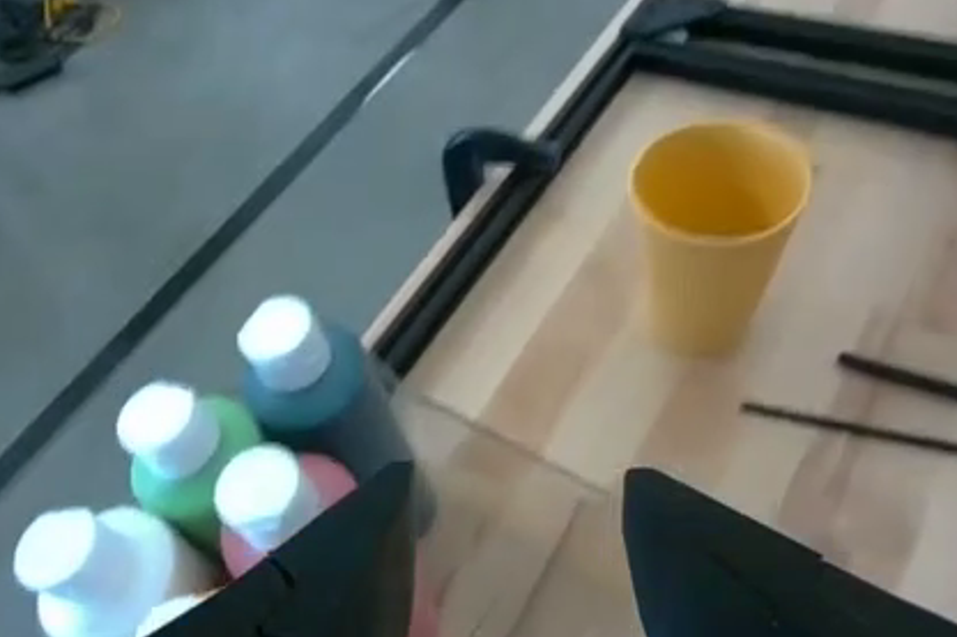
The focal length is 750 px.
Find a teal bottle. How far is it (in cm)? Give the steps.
Pixel: (182, 431)
Edges: (156, 513), (202, 396)
Apparent size = √((202 − 156)² + (513 − 396)²) = 126 px
True size ≈ 4.5 cm
Distance from the camera = focal length × true size ÷ apparent size = 750 × 4.5 ÷ 126 = 26.8 cm
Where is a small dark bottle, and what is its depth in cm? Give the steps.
Pixel: (316, 396)
Edges: (255, 418), (372, 363)
Apparent size = √((372 − 255)² + (418 − 363)²) = 129 px
True size ≈ 4.7 cm
Distance from the camera = focal length × true size ÷ apparent size = 750 × 4.7 ÷ 129 = 27.3 cm
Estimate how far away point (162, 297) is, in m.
1.74
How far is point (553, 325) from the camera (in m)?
0.45
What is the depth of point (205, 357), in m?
1.60
